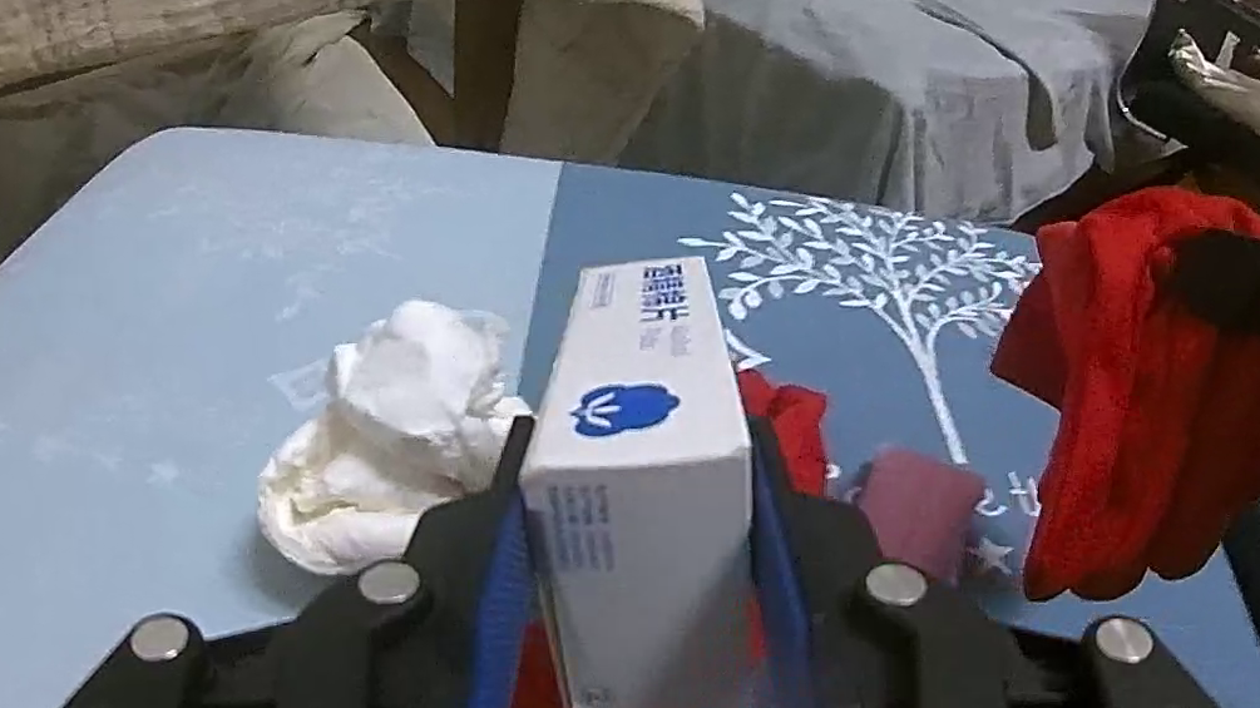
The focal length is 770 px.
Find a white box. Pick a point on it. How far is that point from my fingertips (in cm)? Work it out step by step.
Where the fingertips would meet: at (642, 458), depth: about 13.1 cm
White box: at (635, 483), depth: about 9.8 cm
Ahead = object depth - fingertip depth = 9.8 - 13.1 = -3.3 cm
Right of the fingertips: about -0.1 cm
Down from the fingertips: about -0.5 cm
Total distance = sqrt(ahead^2 + right^2 + down^2) = sqrt((-3.3)^2 + (-0.1)^2 + (-0.5)^2) = 3.3 cm
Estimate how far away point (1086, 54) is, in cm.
115.0
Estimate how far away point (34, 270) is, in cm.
29.2
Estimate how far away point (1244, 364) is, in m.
0.130
